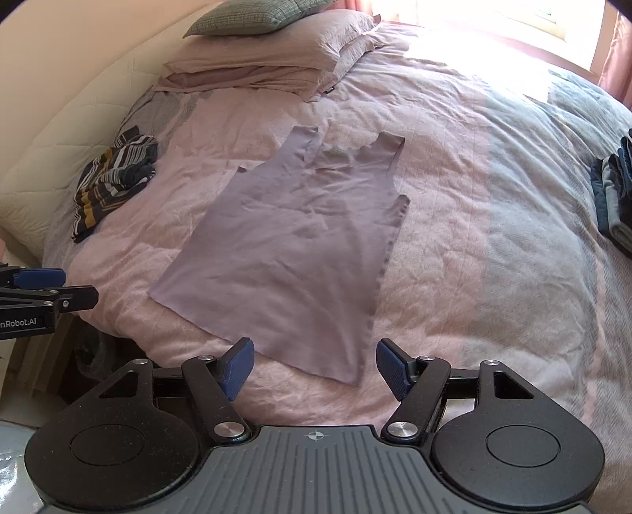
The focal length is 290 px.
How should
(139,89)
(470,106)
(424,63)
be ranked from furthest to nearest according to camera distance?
(139,89) > (424,63) > (470,106)

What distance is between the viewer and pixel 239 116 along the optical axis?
28.08 inches

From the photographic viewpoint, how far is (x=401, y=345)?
38.6 centimetres

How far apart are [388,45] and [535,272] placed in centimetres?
94.0

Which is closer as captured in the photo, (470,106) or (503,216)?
(503,216)

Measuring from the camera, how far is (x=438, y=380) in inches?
3.16

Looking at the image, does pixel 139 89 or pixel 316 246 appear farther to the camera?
pixel 139 89

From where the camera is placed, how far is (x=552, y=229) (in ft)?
1.335

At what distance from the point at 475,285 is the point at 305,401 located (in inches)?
11.57

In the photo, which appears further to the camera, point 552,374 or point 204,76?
point 204,76

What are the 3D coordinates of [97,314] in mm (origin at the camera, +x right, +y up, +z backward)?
(-493, -87, -532)

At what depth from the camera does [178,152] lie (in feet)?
2.308

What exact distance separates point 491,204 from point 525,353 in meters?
0.277

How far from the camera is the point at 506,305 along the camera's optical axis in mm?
367

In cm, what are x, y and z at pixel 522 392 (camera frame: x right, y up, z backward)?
(6.1, -3.4, -6.6)

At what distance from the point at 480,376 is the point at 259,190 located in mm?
547

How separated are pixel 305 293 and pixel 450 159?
0.407 metres

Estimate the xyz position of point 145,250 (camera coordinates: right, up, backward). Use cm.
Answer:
(-35.2, 5.2, -53.8)

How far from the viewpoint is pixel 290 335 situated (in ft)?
1.338

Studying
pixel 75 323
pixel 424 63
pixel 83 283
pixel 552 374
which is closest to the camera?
pixel 552 374

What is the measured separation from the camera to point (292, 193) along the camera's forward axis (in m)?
0.556

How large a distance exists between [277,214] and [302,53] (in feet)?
1.669

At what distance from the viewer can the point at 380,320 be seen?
404 mm
